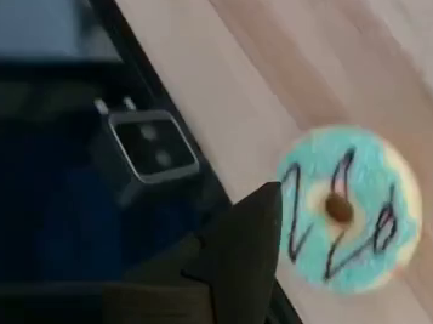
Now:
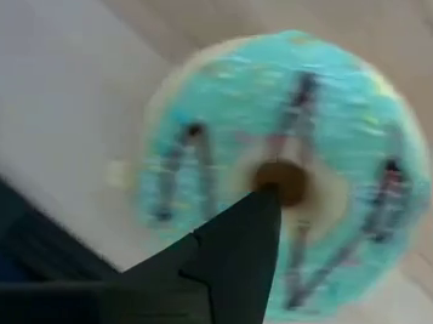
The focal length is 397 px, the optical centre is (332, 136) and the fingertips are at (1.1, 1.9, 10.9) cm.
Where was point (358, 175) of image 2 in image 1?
[371, 209]
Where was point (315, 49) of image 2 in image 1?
[359, 138]
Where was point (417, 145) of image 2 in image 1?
[406, 198]
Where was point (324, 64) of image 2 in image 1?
[361, 147]
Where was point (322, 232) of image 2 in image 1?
[349, 239]
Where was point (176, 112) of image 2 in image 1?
[290, 158]
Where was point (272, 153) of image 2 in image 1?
[332, 188]
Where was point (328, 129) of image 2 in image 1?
[358, 180]
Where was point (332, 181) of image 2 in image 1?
[358, 210]
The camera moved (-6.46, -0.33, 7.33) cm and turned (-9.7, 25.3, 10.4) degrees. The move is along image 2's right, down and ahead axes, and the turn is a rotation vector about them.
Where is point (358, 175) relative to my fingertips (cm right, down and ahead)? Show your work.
Match in image 1: (371, 209)
Lens distortion: small
Corrected for the turn = (371, 209) rotated by (9.7, -25.3, -10.4) degrees = (198, 150)
Parallax in x = 198 - 358 = -160 px
Pixels from centre = 198 - 332 = -134 px
Depth = (focal length * move right - pixels from centre * move ahead) / parallax = (397 * (-6.46) - (-134) * 7.33) / (-160) = (-2564.62 - (-982.22)) / (-160) = -1582.4 / (-160) = 9.9 cm
Right of the camera = (x - centre x) * depth / focal length = (358 - 332) * 9.9 / 397 = 0.6 cm
Down from the camera = (y - centre y) * depth / focal length = (175 - 136) * 9.9 / 397 = 1.0 cm
From the fingertips = (right, down, depth) - fingertips = (0.6, 1.0, 9.9) - (1.1, 1.9, 10.9) = (-0.5, -0.9, -1.0) cm
Between the fingers? maybe
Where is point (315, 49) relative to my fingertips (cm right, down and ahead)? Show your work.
Match in image 1: (359, 138)
Lens distortion: small
Corrected for the turn = (359, 138) rotated by (9.7, -25.3, -10.4) degrees = (169, 79)
Parallax in x = 169 - 315 = -146 px
Pixels from centre = 169 - 332 = -163 px
Depth = (focal length * move right - pixels from centre * move ahead) / parallax = (397 * (-6.46) - (-163) * 7.33) / (-146) = (-2564.62 - (-1194.79)) / (-146) = -1369.83 / (-146) = 9.4 cm
Right of the camera = (x - centre x) * depth / focal length = (315 - 332) * 9.4 / 397 = -0.4 cm
Down from the camera = (y - centre y) * depth / focal length = (49 - 136) * 9.4 / 397 = -2.1 cm
From the fingertips = (right, down, depth) - fingertips = (-0.4, -2.1, 9.4) - (1.1, 1.9, 10.9) = (-1.5, -4.0, -1.5) cm
Between the fingers? no
